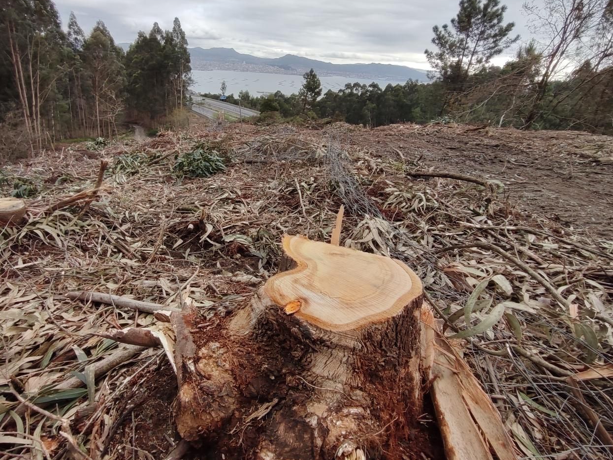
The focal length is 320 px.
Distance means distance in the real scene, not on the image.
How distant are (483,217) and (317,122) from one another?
8084 mm

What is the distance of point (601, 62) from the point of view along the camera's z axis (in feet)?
31.3

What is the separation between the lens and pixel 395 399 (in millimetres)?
1027

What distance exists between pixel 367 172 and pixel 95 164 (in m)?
4.61

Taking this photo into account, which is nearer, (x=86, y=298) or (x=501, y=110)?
(x=86, y=298)

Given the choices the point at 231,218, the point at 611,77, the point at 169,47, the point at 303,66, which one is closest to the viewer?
the point at 231,218

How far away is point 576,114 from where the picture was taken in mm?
10953

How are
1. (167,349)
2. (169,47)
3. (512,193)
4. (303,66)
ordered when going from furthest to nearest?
1. (303,66)
2. (169,47)
3. (512,193)
4. (167,349)

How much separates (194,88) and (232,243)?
104 feet

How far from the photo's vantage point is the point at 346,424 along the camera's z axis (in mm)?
872

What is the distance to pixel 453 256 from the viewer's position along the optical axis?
252cm

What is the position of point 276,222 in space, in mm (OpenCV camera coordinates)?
(-284, -69, 2875)

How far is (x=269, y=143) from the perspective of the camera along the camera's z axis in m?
5.49

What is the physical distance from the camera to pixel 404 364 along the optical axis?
3.53 ft

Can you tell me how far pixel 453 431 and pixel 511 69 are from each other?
1332cm

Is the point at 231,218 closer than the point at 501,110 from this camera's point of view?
Yes

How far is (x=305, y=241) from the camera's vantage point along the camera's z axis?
1.55 metres

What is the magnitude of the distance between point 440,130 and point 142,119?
28113 mm

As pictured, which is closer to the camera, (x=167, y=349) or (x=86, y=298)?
(x=167, y=349)

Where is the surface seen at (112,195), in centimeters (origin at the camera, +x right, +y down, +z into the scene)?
(-214, -38, 336)

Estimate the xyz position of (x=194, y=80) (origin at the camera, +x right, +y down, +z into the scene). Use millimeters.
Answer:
(-10457, -13866, 28800)

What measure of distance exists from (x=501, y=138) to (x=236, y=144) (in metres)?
5.65

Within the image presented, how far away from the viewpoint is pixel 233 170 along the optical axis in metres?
4.69
